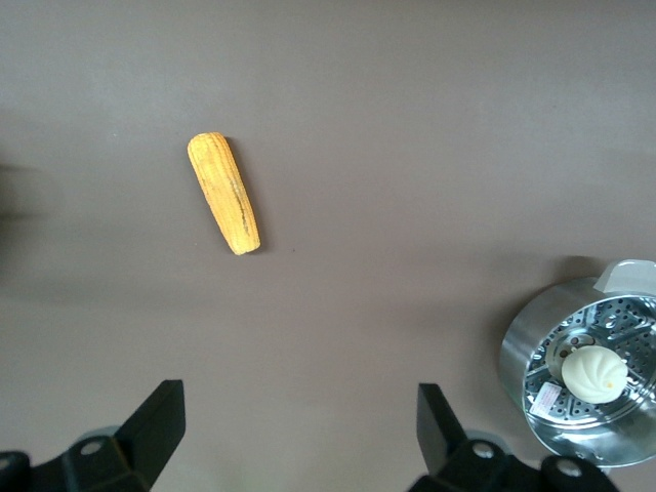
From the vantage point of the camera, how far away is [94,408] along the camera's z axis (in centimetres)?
60.1

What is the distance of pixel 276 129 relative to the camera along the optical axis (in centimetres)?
50.0

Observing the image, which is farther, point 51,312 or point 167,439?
point 51,312

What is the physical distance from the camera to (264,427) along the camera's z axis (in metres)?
0.601

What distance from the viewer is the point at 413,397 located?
1.911ft

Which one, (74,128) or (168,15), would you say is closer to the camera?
(168,15)

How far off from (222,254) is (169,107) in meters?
0.200

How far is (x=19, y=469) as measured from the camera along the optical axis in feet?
0.320

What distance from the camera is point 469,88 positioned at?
1.582 ft

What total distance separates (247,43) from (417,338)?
446 millimetres

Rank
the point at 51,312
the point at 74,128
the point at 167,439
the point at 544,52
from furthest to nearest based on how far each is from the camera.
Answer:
the point at 51,312
the point at 74,128
the point at 544,52
the point at 167,439

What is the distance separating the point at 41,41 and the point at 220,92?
0.227 m

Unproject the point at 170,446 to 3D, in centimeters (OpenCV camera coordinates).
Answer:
(-5.5, 6.9, 13.6)

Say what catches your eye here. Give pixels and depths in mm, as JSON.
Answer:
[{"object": "white bun", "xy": [591, 372], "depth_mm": 513}, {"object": "corn", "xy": [223, 193], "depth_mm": 475}]

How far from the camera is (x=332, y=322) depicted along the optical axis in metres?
0.558

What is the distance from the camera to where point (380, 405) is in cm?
58.7

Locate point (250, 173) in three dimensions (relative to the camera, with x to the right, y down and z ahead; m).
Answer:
(-0.104, -0.096, 0.514)

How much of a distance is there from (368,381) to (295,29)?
480mm
